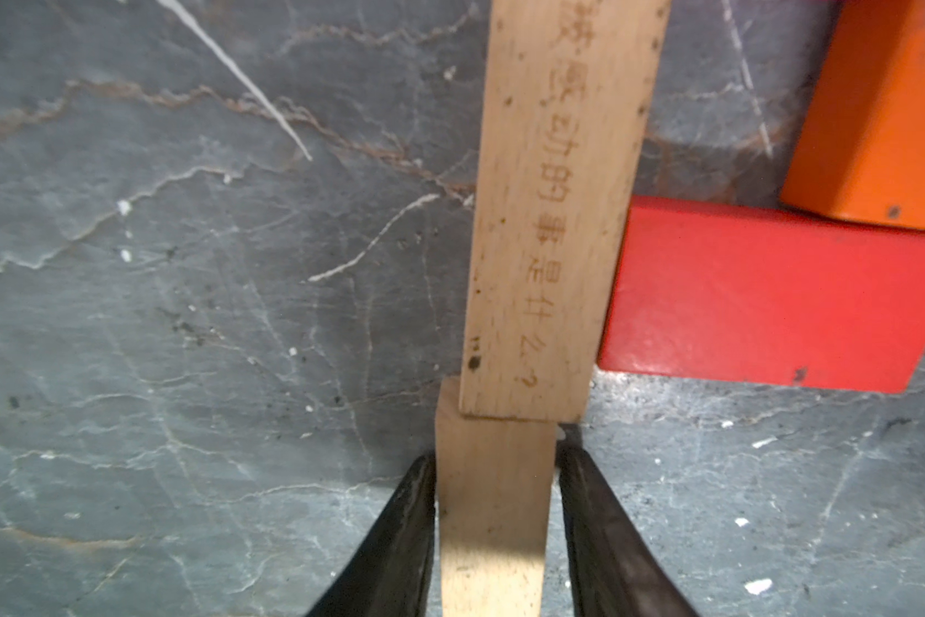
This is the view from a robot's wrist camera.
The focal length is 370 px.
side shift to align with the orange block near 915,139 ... Right by 2.5 inches.
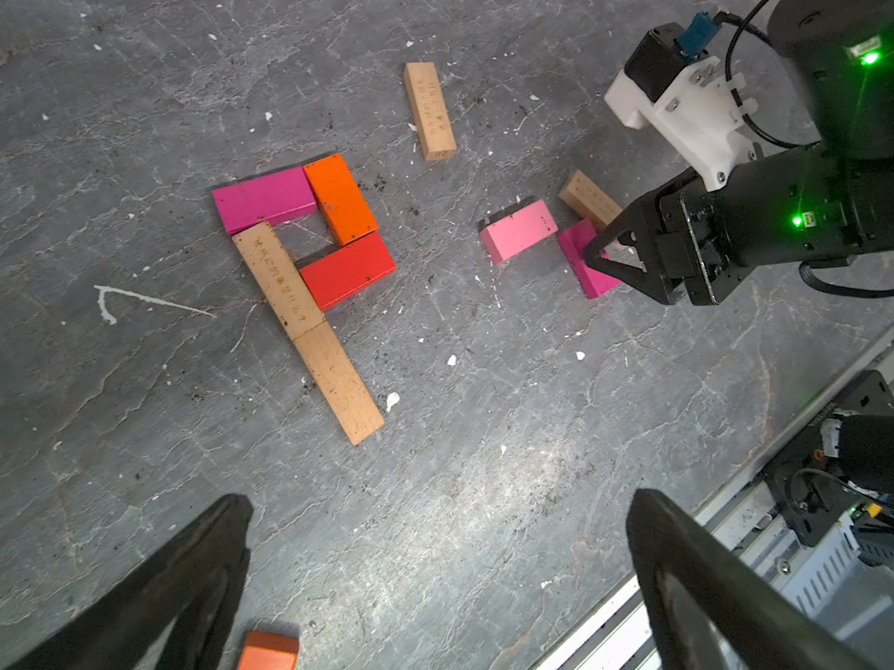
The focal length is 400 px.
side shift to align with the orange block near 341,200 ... Left by 2.8 inches.
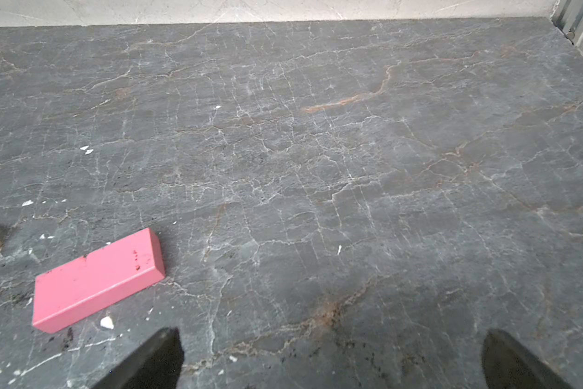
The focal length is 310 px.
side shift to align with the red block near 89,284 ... Left by 5.2 inches.
